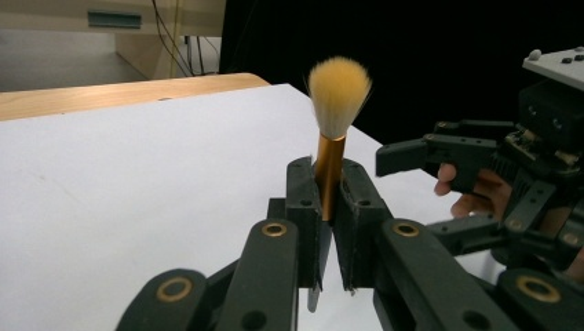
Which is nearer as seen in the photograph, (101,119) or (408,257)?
(408,257)

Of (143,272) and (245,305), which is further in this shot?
(143,272)

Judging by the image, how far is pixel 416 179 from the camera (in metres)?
0.462

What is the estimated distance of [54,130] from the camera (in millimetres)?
312

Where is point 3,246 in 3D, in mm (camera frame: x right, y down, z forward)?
(-202, 56, 208)

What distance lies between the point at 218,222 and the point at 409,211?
249 millimetres

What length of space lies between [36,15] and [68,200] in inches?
48.94

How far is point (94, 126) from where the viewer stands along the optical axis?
336mm

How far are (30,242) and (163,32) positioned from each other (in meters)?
1.481

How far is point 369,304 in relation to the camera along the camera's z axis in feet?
0.854

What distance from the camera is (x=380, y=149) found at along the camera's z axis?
0.764ft

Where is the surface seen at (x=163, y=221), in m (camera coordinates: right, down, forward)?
(-0.114, 0.049, 0.264)

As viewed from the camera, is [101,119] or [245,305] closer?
[245,305]

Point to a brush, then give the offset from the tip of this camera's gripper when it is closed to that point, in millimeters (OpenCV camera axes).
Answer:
(331, 148), offset (2, -13, -25)

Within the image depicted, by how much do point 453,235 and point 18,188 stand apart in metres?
0.327

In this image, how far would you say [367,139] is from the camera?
0.525m

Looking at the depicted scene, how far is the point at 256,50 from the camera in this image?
4.747ft

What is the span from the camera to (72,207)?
248 millimetres
